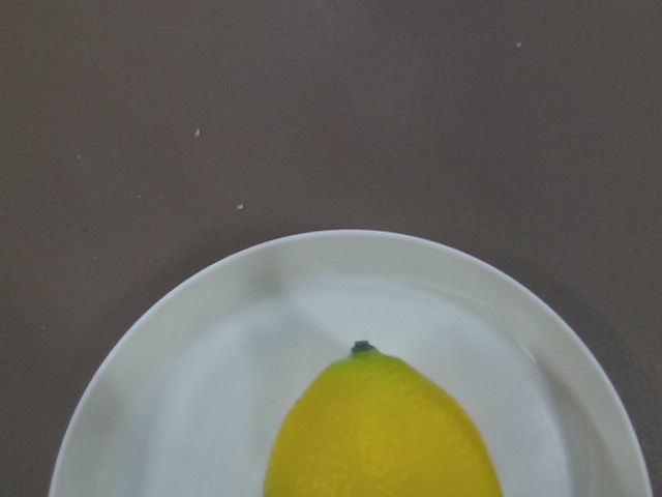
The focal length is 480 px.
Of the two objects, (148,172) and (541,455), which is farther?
(148,172)

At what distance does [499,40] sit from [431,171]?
0.194ft

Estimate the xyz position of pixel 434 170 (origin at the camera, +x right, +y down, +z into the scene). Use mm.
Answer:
(39, -30, 179)

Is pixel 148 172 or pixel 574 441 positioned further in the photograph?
pixel 148 172

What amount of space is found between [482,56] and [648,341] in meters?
0.121

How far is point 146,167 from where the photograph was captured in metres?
0.178

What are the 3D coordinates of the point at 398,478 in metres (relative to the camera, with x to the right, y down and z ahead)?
(0.016, 0.053, 0.112)

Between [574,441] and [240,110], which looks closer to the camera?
[574,441]

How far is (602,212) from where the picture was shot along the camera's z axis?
0.177 metres

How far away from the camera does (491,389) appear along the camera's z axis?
0.523 feet

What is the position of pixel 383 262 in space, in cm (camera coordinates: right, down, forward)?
(1.7, 0.4, 16.0)

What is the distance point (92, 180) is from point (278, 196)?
69 mm

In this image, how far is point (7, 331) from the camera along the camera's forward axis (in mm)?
171

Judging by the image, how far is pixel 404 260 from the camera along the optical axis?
15.9cm

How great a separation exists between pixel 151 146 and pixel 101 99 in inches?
1.07

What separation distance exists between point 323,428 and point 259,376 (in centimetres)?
4.7

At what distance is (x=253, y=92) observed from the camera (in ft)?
0.598

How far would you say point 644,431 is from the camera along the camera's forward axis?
0.551 ft

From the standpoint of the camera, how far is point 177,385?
0.520 ft

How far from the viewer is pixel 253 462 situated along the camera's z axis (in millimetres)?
158

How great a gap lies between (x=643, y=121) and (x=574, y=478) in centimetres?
13.2
